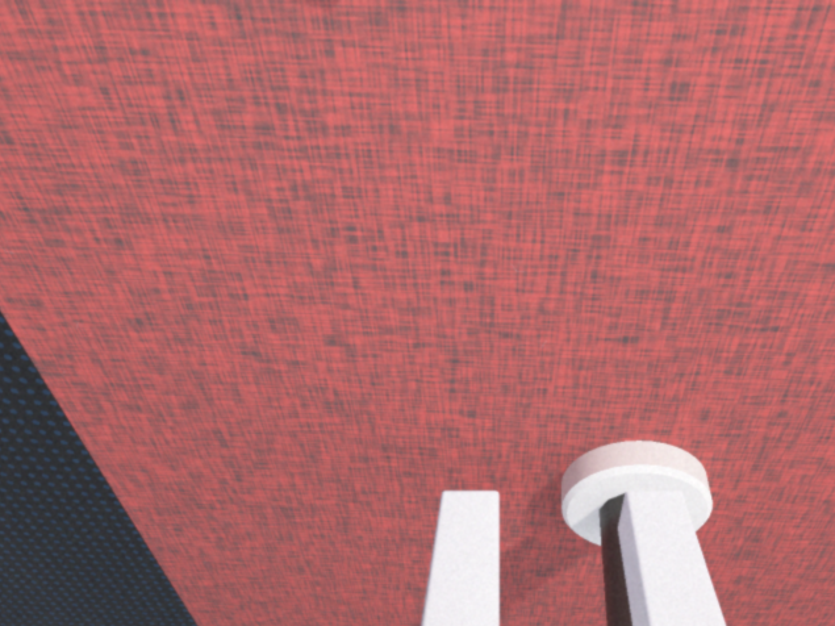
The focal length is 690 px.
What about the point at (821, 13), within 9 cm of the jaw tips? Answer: no
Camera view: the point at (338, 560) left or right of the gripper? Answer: left
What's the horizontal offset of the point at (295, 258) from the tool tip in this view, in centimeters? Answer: 10.5 cm left
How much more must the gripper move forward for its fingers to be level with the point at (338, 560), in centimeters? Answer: roughly 20.9 cm
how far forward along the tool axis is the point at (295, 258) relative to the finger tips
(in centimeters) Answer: roughly 20.2 cm
